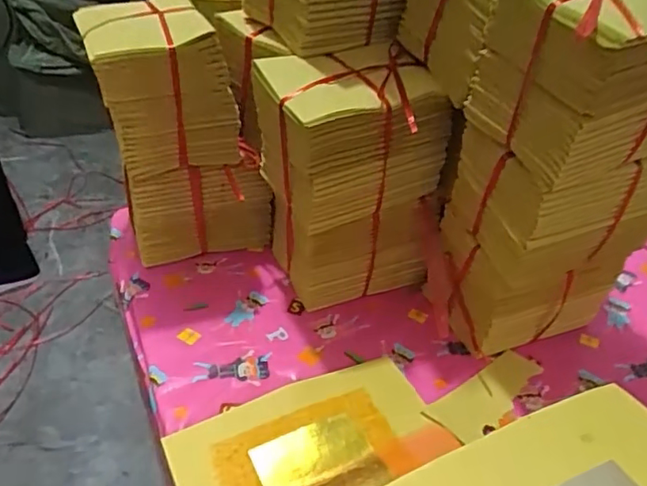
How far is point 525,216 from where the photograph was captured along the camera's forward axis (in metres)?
0.470

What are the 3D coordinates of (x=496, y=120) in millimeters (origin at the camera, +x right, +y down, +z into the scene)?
(142, -101, 466)

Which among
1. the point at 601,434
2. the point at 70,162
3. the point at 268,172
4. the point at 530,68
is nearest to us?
the point at 601,434

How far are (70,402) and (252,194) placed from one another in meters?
0.999

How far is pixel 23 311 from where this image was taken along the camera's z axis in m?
1.616

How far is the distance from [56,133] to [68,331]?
1.011m

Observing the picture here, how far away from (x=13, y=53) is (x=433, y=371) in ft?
7.228

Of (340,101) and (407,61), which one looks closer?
(340,101)

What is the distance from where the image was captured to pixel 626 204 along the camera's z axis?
49.1cm

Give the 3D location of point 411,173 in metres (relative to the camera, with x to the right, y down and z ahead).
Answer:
(0.089, -0.071, 0.574)

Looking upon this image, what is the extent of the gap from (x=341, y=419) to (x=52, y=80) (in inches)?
83.00

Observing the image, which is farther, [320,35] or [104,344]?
[104,344]

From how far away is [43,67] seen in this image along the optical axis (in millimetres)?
2138

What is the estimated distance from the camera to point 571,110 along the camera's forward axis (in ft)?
1.289

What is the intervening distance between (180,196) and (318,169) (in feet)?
0.659

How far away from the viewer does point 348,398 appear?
0.528 m

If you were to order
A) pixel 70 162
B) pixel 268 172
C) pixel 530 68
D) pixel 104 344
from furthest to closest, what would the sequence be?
pixel 70 162 → pixel 104 344 → pixel 268 172 → pixel 530 68

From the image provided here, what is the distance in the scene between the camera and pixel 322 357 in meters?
0.587

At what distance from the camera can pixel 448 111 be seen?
1.783 ft

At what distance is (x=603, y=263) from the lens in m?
0.556

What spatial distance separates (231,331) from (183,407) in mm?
106

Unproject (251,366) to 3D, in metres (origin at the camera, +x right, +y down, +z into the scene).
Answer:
(-0.073, 0.125, 0.574)

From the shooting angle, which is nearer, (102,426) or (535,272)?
(535,272)
